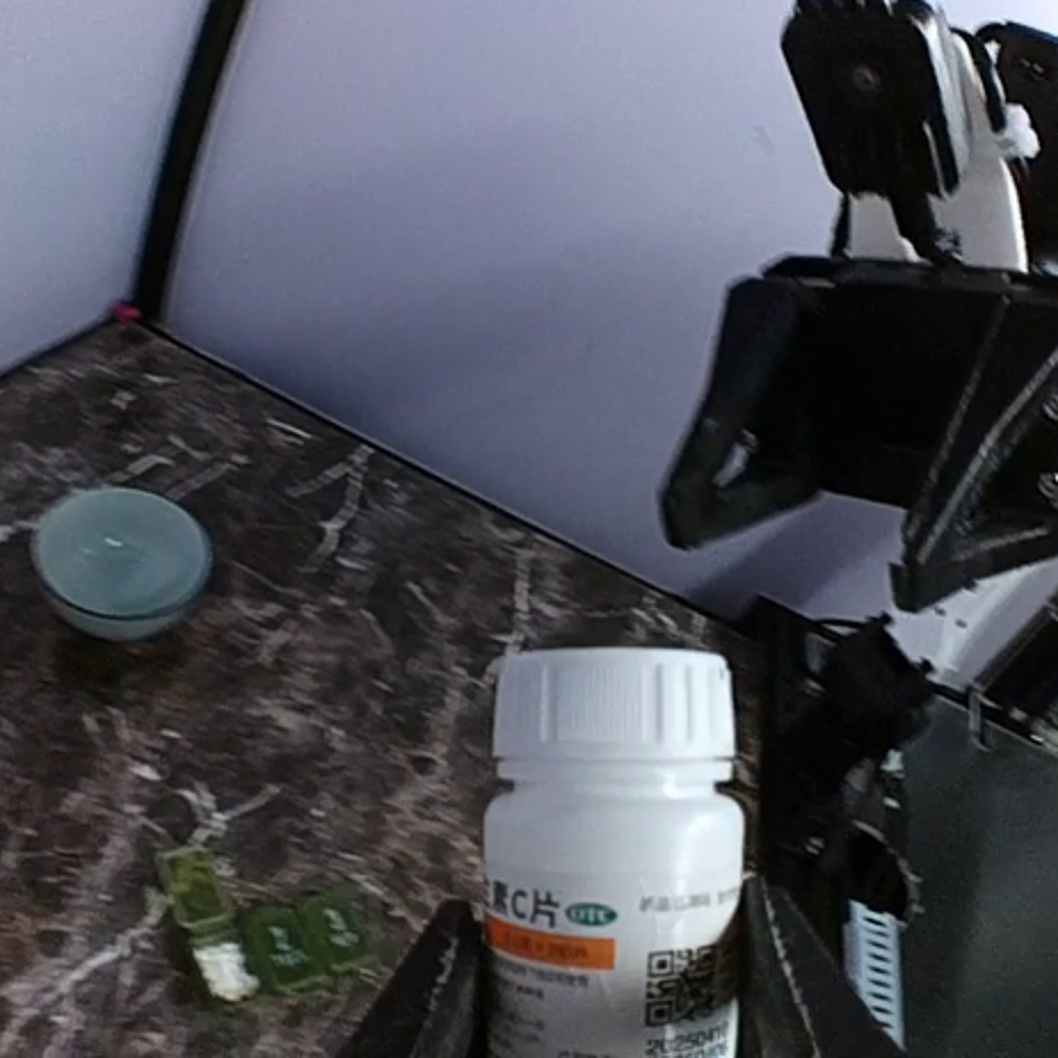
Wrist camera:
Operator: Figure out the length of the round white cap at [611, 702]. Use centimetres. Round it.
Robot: around 3 cm
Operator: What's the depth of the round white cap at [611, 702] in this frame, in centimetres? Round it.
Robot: Close to 9 cm.
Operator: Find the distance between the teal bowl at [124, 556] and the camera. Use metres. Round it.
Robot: About 0.44 m.
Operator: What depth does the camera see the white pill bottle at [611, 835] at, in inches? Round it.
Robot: Looks like 3 in.
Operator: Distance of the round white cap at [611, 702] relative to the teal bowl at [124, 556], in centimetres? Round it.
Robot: Roughly 46 cm.
